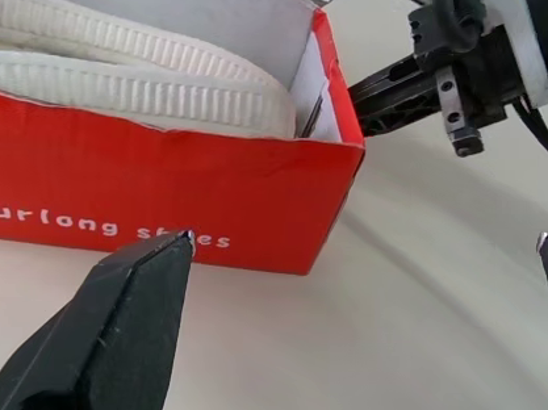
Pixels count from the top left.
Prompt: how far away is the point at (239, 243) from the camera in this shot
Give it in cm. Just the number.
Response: 22

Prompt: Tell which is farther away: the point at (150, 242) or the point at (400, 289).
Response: point at (400, 289)

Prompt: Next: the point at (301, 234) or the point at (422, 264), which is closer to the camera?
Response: point at (301, 234)

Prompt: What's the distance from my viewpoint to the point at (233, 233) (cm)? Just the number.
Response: 22

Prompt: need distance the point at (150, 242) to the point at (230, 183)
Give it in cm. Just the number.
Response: 10

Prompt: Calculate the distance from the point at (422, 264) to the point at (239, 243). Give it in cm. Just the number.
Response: 11

